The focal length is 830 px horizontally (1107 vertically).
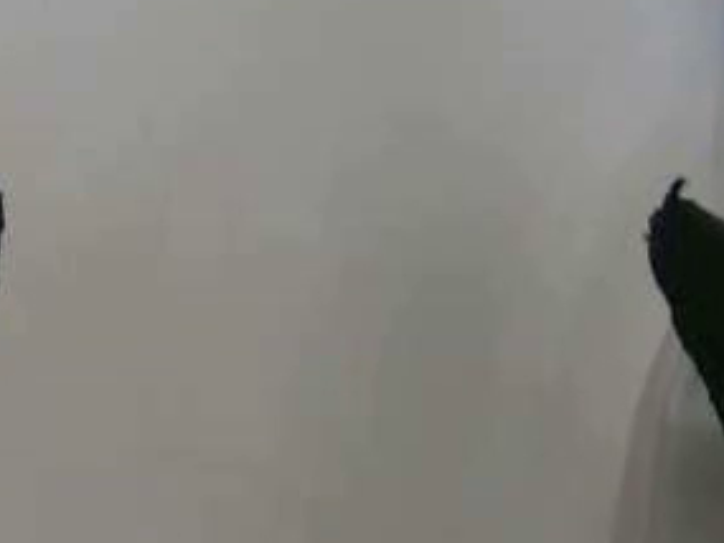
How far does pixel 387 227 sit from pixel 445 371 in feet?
0.259

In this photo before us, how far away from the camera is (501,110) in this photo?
0.489 metres

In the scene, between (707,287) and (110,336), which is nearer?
(707,287)

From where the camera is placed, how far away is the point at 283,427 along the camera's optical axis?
1.794 feet

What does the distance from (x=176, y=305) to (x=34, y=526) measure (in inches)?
6.92

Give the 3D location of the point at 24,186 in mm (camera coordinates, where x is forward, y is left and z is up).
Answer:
(520, 222, 42)

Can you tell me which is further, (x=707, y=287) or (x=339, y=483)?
(x=339, y=483)

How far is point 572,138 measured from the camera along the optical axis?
49.1 cm

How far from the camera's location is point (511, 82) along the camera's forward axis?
1.589 feet

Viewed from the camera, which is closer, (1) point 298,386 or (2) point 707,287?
(2) point 707,287

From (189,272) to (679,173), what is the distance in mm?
294

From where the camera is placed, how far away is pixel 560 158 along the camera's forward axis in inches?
19.44

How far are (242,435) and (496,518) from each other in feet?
0.553

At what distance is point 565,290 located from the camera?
0.512 meters

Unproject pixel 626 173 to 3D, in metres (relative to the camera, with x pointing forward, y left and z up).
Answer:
(0.493, -0.149, 0.043)

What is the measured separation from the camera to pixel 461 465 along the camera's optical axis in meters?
0.544

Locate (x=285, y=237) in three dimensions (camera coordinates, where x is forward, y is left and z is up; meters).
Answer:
(0.516, 0.048, 0.016)

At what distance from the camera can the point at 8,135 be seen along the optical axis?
1.681ft

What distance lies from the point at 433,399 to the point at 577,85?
168mm

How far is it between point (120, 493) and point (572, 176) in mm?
338

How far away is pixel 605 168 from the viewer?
0.493m
